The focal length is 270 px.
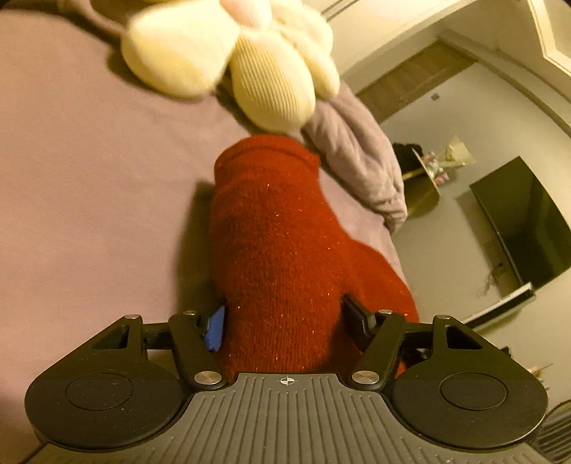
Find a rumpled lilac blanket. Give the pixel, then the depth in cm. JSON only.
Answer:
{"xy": [357, 157], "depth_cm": 54.6}

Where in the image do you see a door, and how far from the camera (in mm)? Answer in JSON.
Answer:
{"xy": [410, 81], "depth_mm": 2662}

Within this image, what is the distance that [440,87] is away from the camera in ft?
7.56

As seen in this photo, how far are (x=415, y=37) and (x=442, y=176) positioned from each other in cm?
243.4

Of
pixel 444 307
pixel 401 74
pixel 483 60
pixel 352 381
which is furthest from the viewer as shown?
pixel 401 74

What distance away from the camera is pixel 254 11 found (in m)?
0.35

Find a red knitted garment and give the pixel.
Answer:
(274,242)

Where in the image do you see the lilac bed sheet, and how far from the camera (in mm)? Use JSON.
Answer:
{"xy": [89, 160], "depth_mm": 176}

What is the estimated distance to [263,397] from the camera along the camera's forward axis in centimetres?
5.5

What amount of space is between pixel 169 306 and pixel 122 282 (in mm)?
40

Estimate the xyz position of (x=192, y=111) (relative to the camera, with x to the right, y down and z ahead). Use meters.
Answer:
(-0.125, -0.166, 0.315)

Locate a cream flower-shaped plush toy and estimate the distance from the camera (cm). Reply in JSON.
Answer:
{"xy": [231, 60], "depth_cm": 35.1}

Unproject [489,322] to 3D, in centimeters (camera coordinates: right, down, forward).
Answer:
(121.3, 51.9, 119.8)

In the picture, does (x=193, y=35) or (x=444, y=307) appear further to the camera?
(x=444, y=307)

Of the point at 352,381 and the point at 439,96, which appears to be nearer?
the point at 352,381

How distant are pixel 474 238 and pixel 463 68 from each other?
2115 mm

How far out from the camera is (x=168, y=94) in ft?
0.95

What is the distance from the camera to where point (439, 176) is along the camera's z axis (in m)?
1.73

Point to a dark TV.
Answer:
(527, 228)

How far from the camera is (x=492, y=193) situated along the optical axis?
153.2 cm

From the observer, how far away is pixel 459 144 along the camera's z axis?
5.550ft

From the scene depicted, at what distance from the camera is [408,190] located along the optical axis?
6.774ft

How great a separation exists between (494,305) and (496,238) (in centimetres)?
57.1
